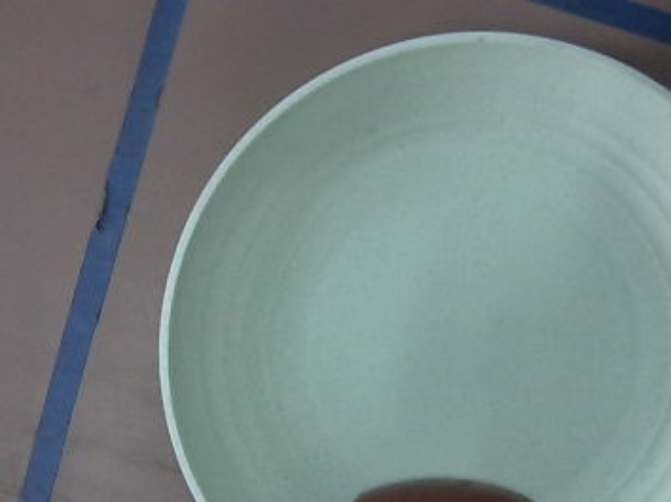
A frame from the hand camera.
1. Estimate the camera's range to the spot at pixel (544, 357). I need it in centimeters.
Approx. 28.9 cm
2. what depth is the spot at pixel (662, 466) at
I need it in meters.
Approx. 0.285 m
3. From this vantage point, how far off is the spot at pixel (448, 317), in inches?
Approx. 11.4 in
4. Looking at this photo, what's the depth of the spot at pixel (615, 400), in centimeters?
Approx. 28.8 cm
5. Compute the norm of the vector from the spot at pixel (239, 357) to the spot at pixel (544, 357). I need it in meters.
Approx. 0.102 m
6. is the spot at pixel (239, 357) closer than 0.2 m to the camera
No
